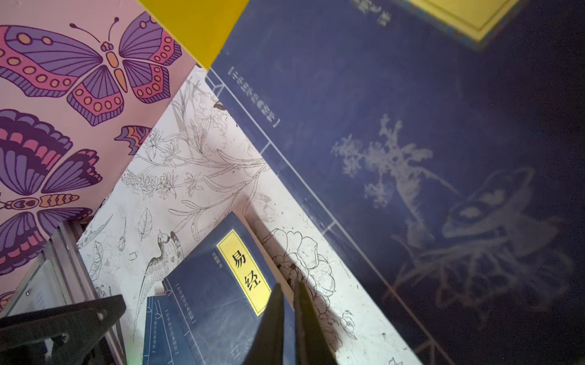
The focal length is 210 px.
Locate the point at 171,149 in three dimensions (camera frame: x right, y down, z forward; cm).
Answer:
(-20.4, -4.6, 36.4)

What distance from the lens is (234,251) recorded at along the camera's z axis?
25.3cm

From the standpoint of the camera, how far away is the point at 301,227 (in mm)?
256

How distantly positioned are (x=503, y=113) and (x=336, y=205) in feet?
0.20

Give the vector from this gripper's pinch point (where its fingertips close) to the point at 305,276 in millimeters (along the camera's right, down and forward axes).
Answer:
(22, 59, 148)

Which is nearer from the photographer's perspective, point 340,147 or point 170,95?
point 340,147

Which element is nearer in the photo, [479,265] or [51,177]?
[479,265]

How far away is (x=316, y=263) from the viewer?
241 mm

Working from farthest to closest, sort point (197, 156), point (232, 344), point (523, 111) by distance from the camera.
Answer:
point (197, 156), point (232, 344), point (523, 111)

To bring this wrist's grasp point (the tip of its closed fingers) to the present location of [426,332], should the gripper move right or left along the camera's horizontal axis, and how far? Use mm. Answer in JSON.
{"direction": "right", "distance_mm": 50}

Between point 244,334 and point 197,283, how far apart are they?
80mm

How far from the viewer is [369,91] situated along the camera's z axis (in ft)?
0.28

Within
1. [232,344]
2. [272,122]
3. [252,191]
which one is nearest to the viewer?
[272,122]

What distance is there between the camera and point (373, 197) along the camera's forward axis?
0.272ft

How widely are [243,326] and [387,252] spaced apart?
21.4 centimetres

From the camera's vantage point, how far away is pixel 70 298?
1.214ft

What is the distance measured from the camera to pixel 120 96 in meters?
0.39

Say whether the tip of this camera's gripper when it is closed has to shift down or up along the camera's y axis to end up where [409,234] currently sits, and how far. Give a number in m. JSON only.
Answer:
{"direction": "up", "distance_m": 0.031}

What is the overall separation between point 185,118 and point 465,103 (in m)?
0.39

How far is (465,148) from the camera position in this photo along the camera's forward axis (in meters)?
0.07

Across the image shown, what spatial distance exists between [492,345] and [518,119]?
0.07 metres

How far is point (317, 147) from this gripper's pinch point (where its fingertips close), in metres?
0.07

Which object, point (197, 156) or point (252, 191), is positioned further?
point (197, 156)

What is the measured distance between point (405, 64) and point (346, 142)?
35 mm

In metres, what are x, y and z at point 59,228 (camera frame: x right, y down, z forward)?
(-0.471, 0.100, 0.426)

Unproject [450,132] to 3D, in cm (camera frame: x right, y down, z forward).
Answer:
(5.7, -1.5, 7.2)

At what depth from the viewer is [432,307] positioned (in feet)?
0.24
